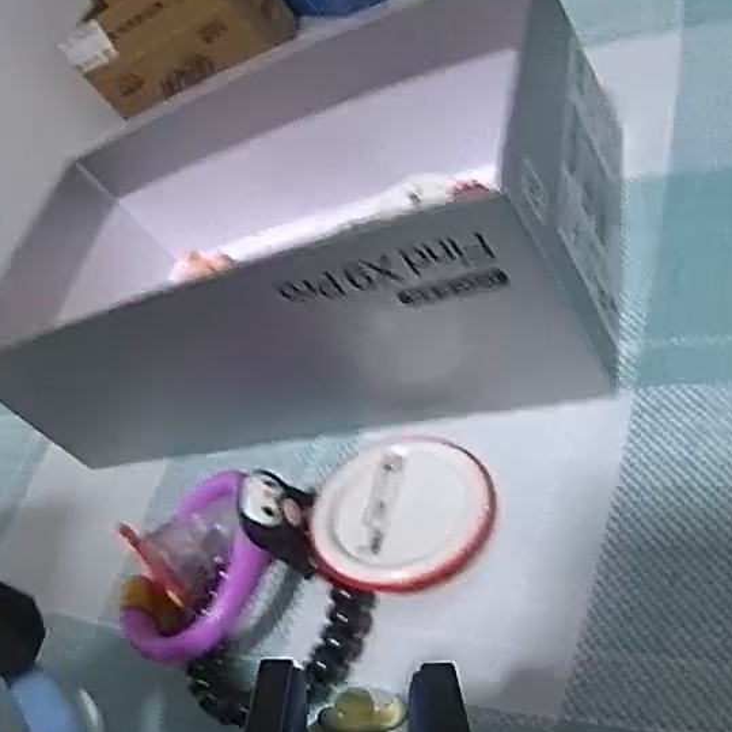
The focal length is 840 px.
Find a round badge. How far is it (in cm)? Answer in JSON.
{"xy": [408, 507], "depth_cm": 19.1}
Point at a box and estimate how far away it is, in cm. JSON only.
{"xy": [484, 299], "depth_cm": 16.2}
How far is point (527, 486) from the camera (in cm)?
18.2
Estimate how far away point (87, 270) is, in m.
0.28
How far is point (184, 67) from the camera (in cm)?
107.0
